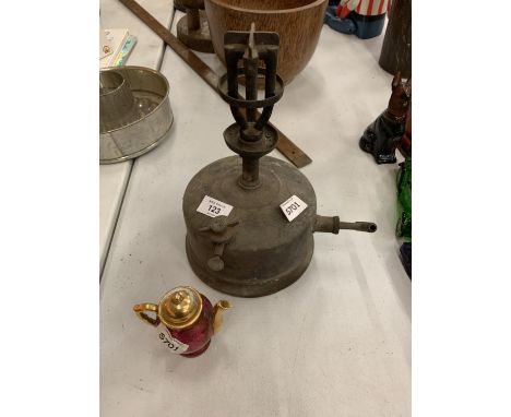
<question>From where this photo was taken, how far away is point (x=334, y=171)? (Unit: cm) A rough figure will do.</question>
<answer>The z-distance from the camera to point (x=334, y=171) is 68 centimeters.</answer>
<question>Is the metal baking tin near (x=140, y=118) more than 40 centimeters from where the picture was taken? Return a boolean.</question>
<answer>true</answer>
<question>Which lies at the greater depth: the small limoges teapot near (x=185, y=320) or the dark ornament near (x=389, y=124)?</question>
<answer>Of the two, the small limoges teapot near (x=185, y=320) and the dark ornament near (x=389, y=124), the farther is the dark ornament.</answer>
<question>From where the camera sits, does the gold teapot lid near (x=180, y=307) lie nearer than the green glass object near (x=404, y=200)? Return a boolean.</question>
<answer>true</answer>
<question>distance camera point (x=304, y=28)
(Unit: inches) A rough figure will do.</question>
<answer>From where the picture was taken, point (x=304, y=28) is about 25 inches away.</answer>
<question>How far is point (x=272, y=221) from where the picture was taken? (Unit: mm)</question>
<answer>The z-distance from the camera to point (x=272, y=221) is 506 millimeters.</answer>
